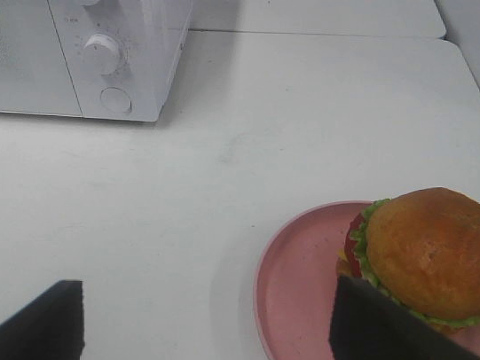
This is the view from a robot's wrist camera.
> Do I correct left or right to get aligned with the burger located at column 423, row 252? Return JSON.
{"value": "right"}
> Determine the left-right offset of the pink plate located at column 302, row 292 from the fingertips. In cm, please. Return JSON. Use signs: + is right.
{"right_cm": 8.9}
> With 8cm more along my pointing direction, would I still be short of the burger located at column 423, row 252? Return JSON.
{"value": true}
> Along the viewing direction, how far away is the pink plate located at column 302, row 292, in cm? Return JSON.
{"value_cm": 39.4}
